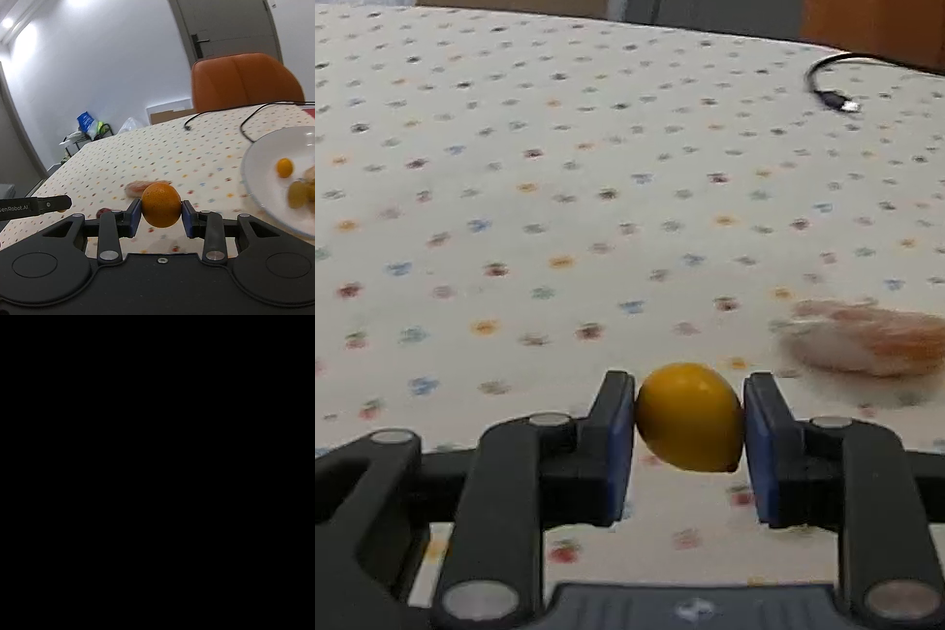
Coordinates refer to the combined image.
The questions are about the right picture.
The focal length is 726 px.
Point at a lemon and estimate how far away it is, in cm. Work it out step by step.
Location: (689, 418)
Endpoints: (689, 363), (689, 471)
Size in the image = 471 - 363 = 108 px
Real size ≈ 2.2 cm
Distance from the camera = focal length * real size / size in the image = 726 * 2.2 / 108 = 14.8 cm
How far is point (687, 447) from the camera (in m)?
0.14
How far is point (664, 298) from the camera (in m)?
0.28
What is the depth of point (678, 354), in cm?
25.7
